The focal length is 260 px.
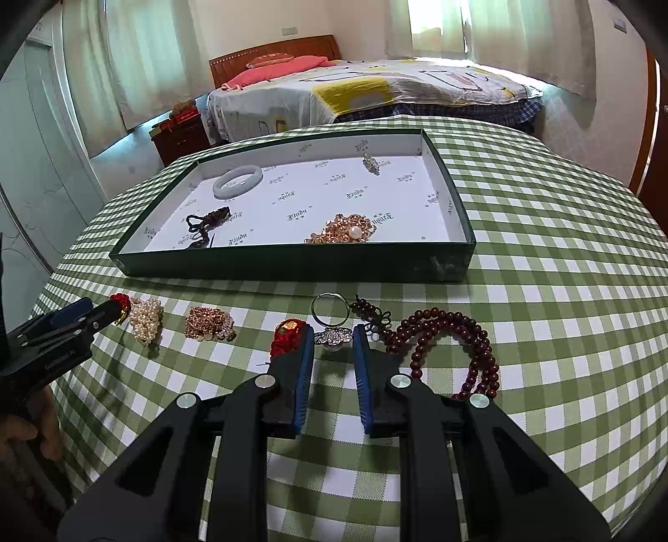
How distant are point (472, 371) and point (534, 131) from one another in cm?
177.2

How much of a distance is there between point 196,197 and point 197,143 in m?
2.01

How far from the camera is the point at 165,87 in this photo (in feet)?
4.90

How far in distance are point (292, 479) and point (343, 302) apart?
0.11 m

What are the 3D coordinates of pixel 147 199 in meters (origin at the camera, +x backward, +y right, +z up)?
(-0.378, -0.351, 0.132)

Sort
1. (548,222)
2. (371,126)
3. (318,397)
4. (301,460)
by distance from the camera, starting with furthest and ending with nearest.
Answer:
(371,126), (548,222), (318,397), (301,460)

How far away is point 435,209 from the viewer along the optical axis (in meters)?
0.21

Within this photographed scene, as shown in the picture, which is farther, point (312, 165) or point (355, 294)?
point (312, 165)

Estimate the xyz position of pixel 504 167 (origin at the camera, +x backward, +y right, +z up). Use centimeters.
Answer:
(-26.0, 22.0, 13.1)

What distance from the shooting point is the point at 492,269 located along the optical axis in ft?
0.53

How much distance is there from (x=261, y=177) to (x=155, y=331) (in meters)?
0.22

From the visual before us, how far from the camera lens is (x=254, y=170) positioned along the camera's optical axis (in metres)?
0.32

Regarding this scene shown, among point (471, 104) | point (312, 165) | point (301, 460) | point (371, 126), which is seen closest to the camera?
point (301, 460)

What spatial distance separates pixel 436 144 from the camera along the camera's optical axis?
0.31 m

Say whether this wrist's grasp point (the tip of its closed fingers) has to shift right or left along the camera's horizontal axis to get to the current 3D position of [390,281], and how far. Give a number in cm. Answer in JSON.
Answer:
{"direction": "right", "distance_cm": 3.6}

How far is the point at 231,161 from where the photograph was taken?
0.33m

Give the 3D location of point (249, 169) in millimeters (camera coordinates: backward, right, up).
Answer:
(-321, -116, 137)

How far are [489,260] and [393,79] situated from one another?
25.44 inches

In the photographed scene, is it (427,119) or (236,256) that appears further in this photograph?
(427,119)

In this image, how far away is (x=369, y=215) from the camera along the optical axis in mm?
218

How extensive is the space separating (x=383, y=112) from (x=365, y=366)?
26.88 inches

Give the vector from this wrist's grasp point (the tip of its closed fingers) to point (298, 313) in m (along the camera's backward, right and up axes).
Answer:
(-0.033, -0.024, 0.008)

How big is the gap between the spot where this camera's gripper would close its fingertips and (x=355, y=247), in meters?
0.05

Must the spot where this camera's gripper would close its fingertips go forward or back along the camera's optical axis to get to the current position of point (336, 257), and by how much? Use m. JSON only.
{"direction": "forward", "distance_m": 0.026}

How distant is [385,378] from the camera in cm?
8.0

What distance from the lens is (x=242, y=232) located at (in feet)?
0.76

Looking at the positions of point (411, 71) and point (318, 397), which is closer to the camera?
point (318, 397)
